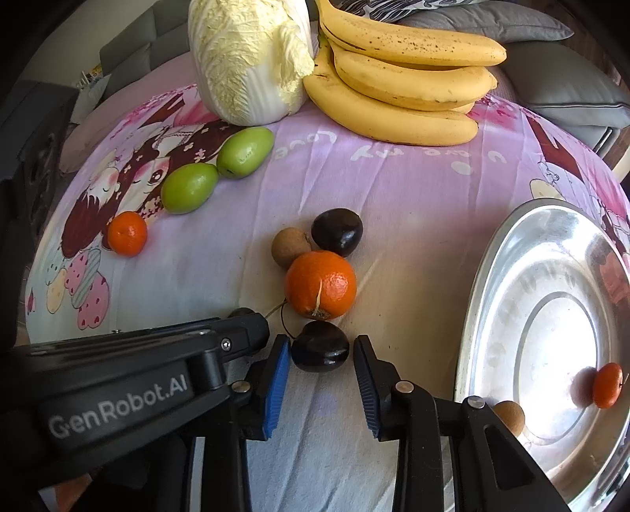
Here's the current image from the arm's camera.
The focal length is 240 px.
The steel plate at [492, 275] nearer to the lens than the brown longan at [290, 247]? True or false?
true
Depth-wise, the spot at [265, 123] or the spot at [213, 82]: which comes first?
The spot at [213, 82], by the look of it.
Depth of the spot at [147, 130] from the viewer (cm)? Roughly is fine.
About 26 cm from the camera.
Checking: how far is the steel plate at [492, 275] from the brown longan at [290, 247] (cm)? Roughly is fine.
Just about 11 cm.
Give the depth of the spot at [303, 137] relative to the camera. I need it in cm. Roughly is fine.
The depth is 19 cm.
